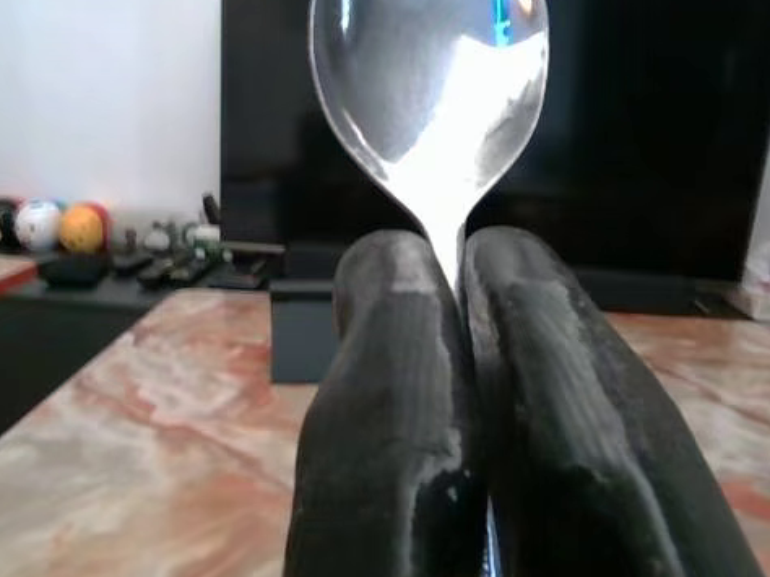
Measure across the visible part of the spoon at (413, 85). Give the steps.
Real span ≈ 4.0 cm
Endpoints: (315, 85), (545, 85)
Apparent span = 545 - 315 = 230 px
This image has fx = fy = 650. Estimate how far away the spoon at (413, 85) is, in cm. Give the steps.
Distance from the camera = focal length × real span / apparent span = 650 × 4.0 / 230 = 11.3 cm
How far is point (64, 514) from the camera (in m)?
0.357
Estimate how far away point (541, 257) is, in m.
0.083
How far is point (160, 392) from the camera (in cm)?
50.5
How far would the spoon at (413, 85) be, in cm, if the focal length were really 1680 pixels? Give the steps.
Distance from the camera = focal length × real span / apparent span = 1680 × 4.0 / 230 = 29.2 cm
